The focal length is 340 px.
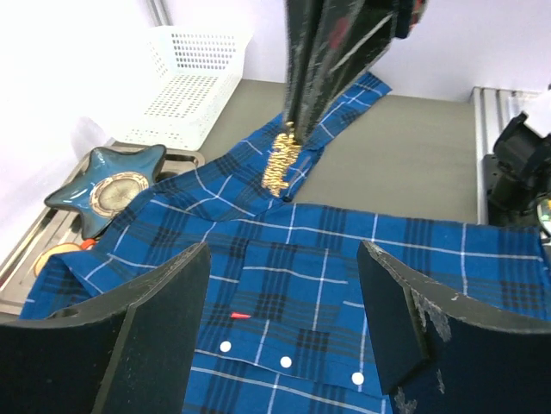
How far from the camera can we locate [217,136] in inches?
27.00

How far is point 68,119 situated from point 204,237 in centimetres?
38.3

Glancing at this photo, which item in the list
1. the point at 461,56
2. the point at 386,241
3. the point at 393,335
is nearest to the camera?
the point at 393,335

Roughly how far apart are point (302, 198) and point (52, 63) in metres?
0.503

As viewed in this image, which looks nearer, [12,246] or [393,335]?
[393,335]

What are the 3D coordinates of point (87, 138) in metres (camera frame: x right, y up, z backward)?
(-0.398, 0.143, -0.689)

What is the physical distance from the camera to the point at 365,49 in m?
0.189

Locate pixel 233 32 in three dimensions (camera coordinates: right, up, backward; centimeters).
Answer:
(-10.5, 39.7, -76.0)

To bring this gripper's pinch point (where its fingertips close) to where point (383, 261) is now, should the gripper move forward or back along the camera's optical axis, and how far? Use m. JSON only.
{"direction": "back", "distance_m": 0.033}

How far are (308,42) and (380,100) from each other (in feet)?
2.008

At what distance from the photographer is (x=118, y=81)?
2.382 ft

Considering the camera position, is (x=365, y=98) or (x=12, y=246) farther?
(x=365, y=98)

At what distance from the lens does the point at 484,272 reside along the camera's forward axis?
0.453 metres

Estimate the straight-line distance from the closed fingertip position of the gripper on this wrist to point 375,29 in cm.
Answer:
12.1

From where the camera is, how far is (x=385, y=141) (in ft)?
2.087

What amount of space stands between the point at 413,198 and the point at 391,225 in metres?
0.078

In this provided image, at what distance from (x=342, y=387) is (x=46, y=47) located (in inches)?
27.66

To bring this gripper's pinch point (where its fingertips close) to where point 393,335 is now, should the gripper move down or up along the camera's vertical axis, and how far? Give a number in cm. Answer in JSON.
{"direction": "down", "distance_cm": 2.0}

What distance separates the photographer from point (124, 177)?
0.622 metres

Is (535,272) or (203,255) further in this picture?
(535,272)

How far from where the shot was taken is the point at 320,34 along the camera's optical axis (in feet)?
0.503

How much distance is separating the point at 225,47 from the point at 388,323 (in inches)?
32.02

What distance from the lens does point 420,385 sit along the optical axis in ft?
0.266

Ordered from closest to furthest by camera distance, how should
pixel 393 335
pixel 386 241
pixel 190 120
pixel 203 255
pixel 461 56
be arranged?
pixel 393 335, pixel 203 255, pixel 386 241, pixel 190 120, pixel 461 56

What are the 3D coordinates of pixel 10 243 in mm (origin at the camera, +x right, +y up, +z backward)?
(-460, -62, -568)

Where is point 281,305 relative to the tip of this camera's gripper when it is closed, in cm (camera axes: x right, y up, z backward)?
(0.1, -11.0, -29.4)

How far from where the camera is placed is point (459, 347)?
63 mm
